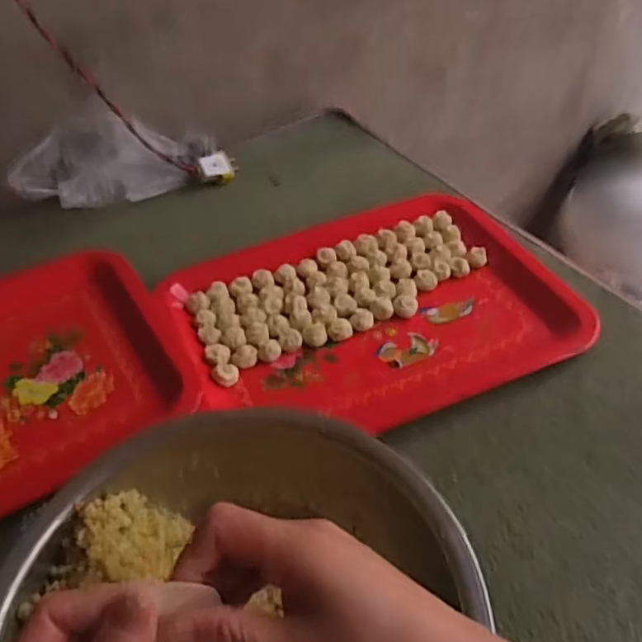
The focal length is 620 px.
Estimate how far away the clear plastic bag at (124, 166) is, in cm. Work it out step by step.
Edges: (15, 160), (215, 151)
Physical span ≈ 23.8 cm
Span in pixels = √((215 − 15)² + (160 − 151)²) = 200 px
Depth = focal length × physical span ÷ span in pixels = 620 × 23.8 ÷ 200 = 73.8 cm
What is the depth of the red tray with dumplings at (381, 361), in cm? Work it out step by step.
Edges: (202, 406), (569, 286)
Physical span ≈ 37.6 cm
Span in pixels = √((569 − 202)² + (406 − 286)²) = 386 px
Depth = focal length × physical span ÷ span in pixels = 620 × 37.6 ÷ 386 = 60.4 cm
